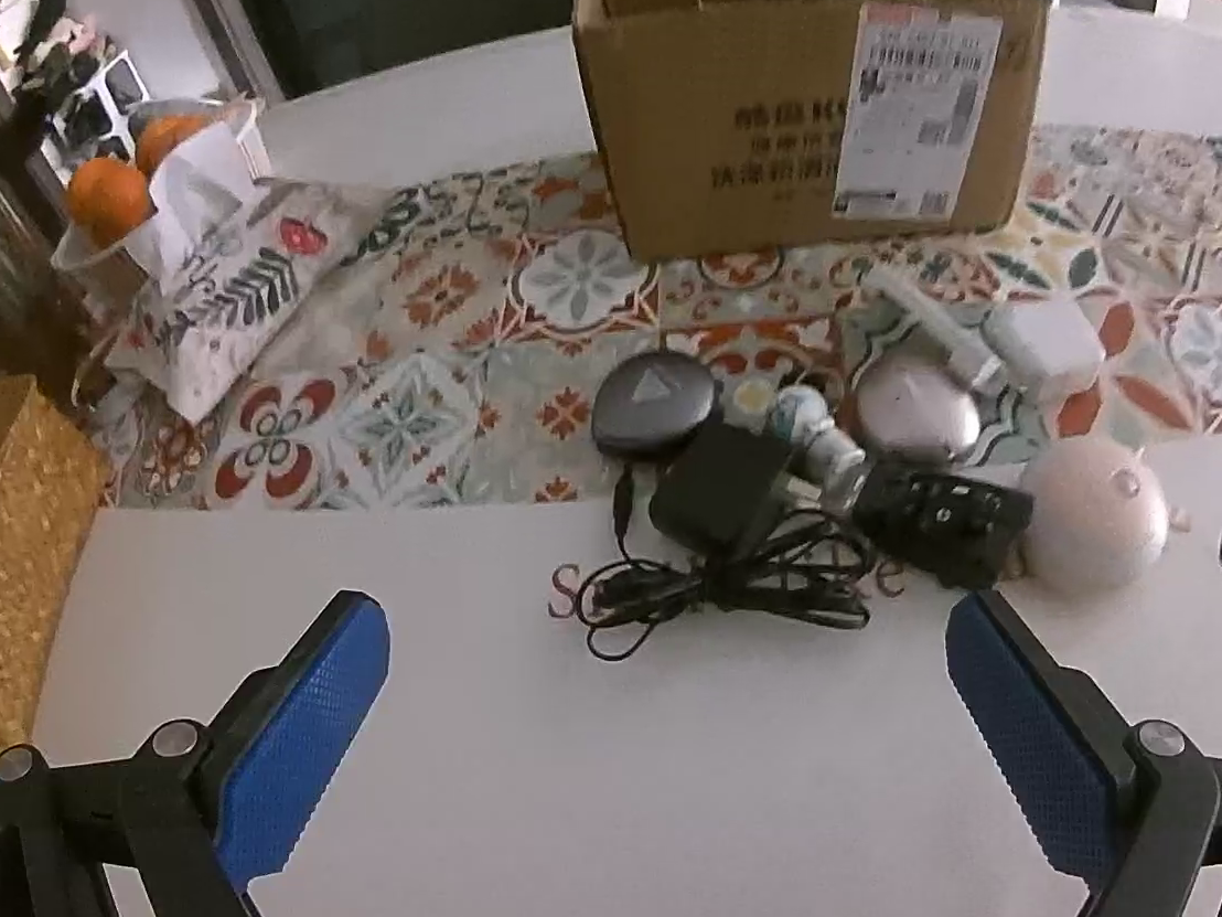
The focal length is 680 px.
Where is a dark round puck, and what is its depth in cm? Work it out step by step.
Location: (654, 401)
Edges: (604, 454), (694, 359)
Apparent size = sqrt((694 - 604)**2 + (454 - 359)**2) = 131 px
Real size ~ 6.0 cm
Distance from the camera = focal length * real size / apparent size = 680 * 6.0 / 131 = 31.1 cm
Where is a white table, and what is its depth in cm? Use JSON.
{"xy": [676, 814], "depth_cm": 21.7}
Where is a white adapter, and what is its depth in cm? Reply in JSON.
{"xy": [1051, 345], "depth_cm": 28.1}
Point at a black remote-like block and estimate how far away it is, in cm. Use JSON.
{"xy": [946, 511], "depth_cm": 23.9}
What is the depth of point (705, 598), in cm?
24.7
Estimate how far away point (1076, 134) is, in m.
0.431
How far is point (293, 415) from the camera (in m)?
0.367
